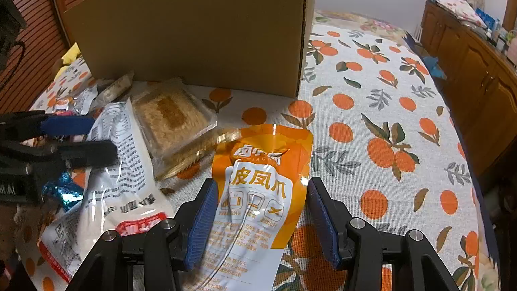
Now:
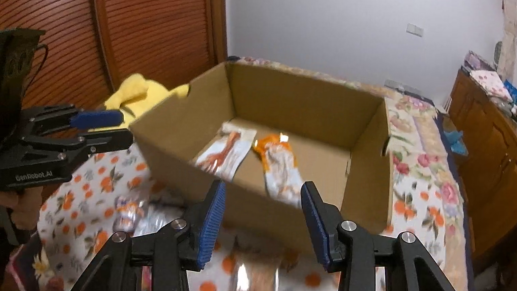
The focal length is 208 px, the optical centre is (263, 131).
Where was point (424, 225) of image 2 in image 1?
[403, 69]
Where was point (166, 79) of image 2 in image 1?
hidden
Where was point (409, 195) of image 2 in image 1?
[374, 45]
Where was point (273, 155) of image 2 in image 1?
hidden
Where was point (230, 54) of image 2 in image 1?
hidden
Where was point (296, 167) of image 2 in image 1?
hidden
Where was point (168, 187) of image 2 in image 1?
[100, 68]
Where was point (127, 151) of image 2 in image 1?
[75, 70]
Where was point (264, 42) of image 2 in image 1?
out of view
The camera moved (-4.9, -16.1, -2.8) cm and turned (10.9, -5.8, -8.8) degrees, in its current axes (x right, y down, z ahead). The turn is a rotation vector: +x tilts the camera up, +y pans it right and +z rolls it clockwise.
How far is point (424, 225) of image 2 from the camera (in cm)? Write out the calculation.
Match in image 1: (403, 69)
Lens distortion: too large to triangulate
Estimated depth ~ 23.2 cm
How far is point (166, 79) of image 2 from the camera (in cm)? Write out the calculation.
Match in image 1: hidden, so can't triangulate
Estimated depth ~ 98.2 cm
